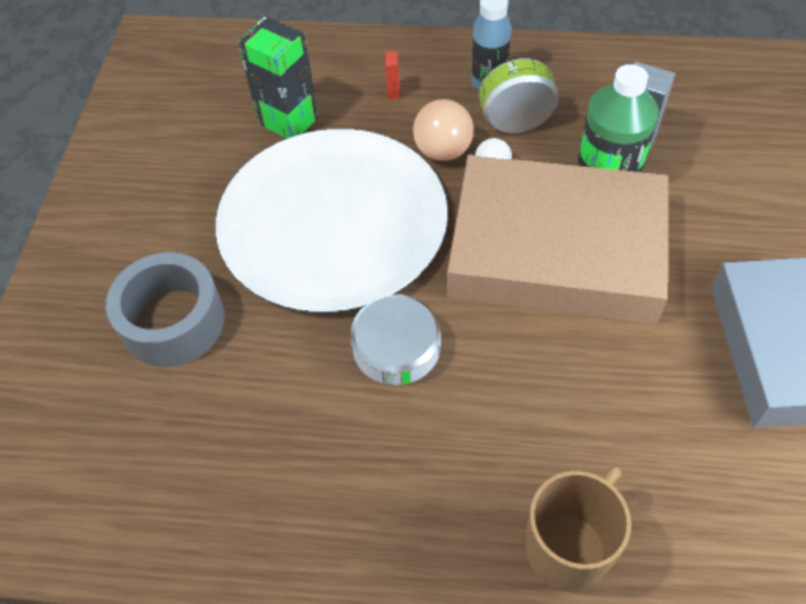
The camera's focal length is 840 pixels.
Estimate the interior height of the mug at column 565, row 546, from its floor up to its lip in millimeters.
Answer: 83 millimeters.
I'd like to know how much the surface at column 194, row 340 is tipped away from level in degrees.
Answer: 90 deg.
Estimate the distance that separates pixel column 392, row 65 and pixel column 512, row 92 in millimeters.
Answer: 148 millimeters.
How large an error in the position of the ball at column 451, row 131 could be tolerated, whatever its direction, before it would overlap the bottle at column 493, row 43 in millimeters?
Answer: 74 millimeters.
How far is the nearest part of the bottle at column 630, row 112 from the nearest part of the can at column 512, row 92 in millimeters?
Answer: 53 millimeters.
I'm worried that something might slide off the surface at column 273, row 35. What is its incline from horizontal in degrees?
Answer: 0 deg.
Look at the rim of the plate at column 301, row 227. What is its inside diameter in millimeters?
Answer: 244 millimeters.
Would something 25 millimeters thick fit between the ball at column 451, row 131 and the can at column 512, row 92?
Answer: No.
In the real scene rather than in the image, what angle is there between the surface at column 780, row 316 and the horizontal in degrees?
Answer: 0 deg.
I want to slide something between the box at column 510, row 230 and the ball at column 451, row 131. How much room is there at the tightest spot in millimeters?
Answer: 22 millimeters.
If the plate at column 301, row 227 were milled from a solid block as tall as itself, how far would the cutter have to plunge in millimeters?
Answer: 14 millimeters.
